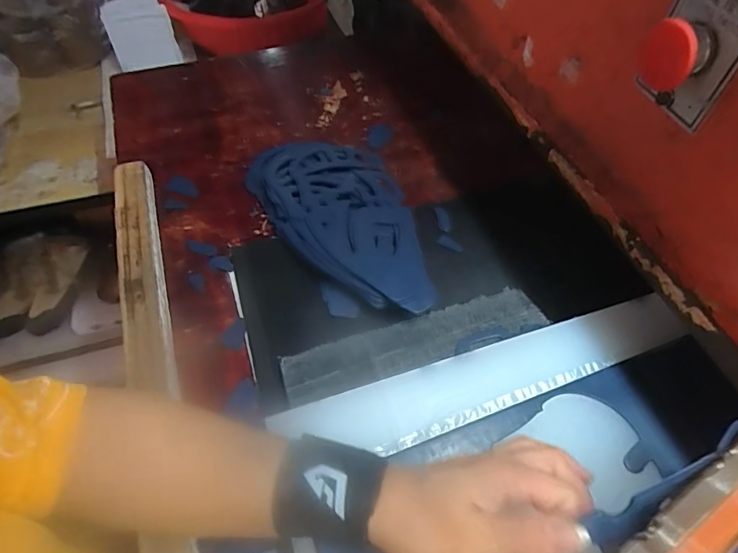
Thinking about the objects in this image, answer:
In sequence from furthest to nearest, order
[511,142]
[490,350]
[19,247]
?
1. [19,247]
2. [511,142]
3. [490,350]

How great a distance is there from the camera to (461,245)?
49.9 centimetres

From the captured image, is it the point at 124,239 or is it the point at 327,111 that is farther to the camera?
the point at 327,111

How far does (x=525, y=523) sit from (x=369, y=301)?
0.794 ft

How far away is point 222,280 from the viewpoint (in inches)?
18.64

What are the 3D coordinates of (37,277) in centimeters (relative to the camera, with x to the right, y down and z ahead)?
(-81.1, 0.3, 116.2)

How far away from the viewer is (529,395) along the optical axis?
36.1 cm

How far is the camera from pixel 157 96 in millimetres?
627

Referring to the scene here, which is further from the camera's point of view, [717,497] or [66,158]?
[66,158]

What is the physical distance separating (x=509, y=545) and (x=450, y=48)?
52.0 centimetres

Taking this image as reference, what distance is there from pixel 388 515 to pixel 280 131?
19.57 inches

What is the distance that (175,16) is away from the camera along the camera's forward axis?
0.906m

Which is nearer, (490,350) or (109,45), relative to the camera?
(490,350)

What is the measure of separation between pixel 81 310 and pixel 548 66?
120.6cm

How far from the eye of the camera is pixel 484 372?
14.49 inches

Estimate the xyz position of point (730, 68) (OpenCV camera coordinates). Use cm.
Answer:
(21.0, -12.1, 27.6)

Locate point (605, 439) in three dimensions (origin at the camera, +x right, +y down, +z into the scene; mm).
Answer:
(171, 118, 343)

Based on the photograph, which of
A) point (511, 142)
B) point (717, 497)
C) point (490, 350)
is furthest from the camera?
point (511, 142)

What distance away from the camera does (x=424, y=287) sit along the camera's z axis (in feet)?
1.460

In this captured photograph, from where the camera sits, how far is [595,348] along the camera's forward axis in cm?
38.4

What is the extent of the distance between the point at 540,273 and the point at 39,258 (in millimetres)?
1188

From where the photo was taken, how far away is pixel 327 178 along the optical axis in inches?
20.47

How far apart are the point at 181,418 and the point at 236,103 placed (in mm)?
474
